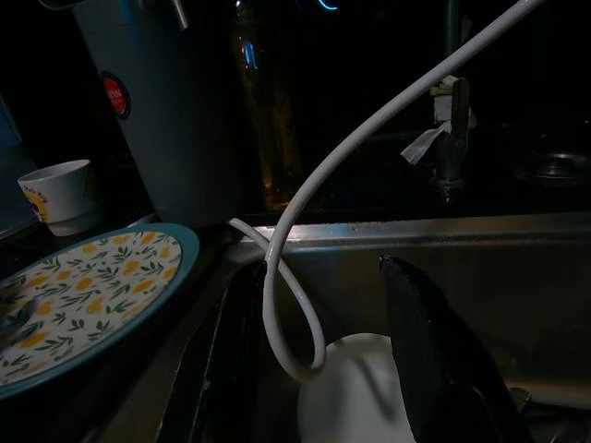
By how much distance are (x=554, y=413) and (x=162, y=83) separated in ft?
1.677

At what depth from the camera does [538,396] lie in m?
0.381

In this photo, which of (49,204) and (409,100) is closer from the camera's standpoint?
(409,100)

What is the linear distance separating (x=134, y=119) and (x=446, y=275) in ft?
1.146

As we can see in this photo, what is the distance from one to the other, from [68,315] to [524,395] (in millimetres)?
445

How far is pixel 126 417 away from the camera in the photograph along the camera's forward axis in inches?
10.22

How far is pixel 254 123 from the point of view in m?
0.394

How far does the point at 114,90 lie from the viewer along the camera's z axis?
358mm

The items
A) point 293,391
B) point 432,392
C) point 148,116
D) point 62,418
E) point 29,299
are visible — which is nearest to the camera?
point 432,392

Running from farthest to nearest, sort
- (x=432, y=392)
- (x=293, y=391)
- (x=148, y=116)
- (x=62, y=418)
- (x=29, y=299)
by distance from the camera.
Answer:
(x=293, y=391) → (x=148, y=116) → (x=29, y=299) → (x=62, y=418) → (x=432, y=392)

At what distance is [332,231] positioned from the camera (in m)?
0.401

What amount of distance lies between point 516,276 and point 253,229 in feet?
0.895

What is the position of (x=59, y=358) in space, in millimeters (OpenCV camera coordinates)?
(-150, 95, 237)

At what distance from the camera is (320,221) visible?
1.350ft

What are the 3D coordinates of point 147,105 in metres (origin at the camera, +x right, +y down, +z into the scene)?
(-0.140, -0.102, 0.356)

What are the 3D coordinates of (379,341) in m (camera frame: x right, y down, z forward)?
(0.094, 0.139, 0.394)

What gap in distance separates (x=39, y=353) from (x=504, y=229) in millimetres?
395

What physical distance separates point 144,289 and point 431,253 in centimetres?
26.8

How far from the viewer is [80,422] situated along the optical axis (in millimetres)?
232

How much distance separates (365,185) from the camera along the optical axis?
0.440 m

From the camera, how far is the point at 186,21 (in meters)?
0.328

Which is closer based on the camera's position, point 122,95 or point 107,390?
point 107,390

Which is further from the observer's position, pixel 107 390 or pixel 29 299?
pixel 29 299
